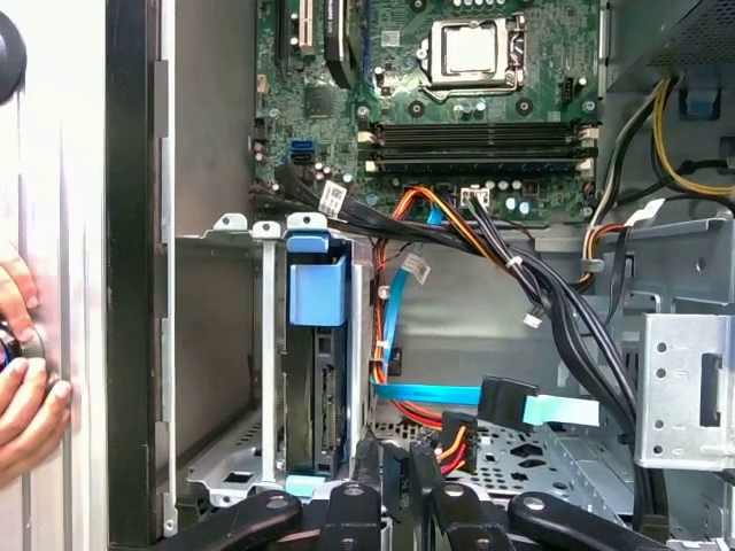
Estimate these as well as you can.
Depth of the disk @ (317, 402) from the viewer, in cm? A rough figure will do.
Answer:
20 cm
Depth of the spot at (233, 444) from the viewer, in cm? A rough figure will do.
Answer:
25 cm
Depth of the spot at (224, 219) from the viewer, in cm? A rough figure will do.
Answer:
20 cm
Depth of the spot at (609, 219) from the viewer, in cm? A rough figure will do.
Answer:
32 cm
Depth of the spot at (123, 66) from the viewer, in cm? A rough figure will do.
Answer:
18 cm
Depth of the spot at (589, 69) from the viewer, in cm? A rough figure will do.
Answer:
31 cm
